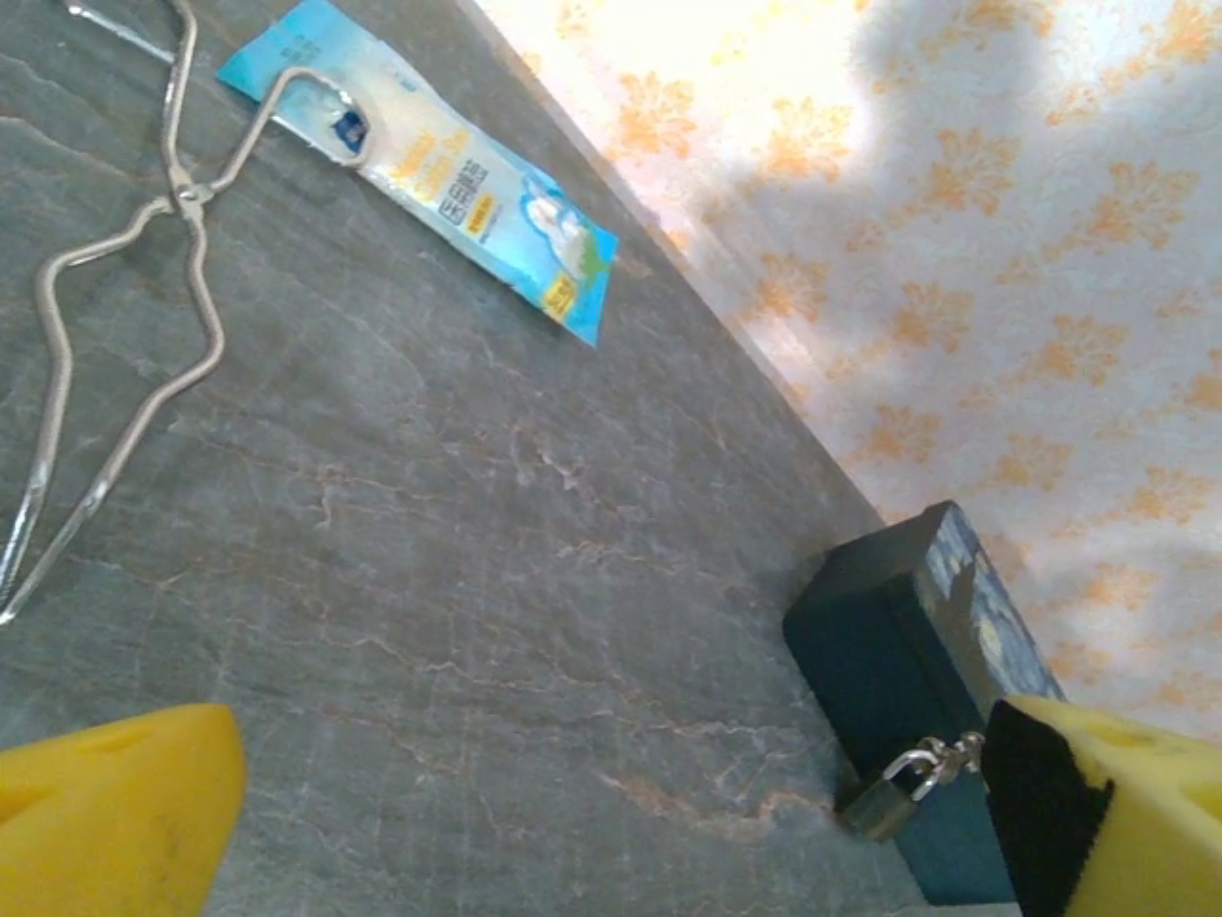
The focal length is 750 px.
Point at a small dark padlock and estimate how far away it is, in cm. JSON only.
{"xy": [875, 812], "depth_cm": 34.7}
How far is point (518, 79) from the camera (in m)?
0.432
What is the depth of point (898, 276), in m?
0.485
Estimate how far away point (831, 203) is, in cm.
46.8
